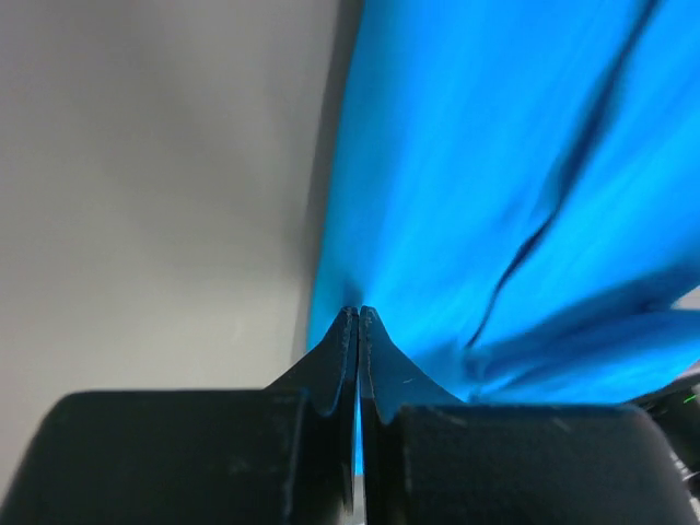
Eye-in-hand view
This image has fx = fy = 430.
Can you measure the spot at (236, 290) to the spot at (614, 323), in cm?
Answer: 19.2 cm
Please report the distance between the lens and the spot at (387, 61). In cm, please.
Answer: 10.8 cm
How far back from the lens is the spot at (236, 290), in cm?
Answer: 15.0 cm
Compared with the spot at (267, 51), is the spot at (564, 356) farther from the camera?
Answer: yep
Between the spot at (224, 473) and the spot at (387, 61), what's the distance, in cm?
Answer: 10.3 cm
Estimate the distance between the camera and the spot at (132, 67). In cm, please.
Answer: 9.3 cm
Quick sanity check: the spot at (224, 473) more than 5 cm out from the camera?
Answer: nope
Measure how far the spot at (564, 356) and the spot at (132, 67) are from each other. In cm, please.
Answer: 22.3 cm
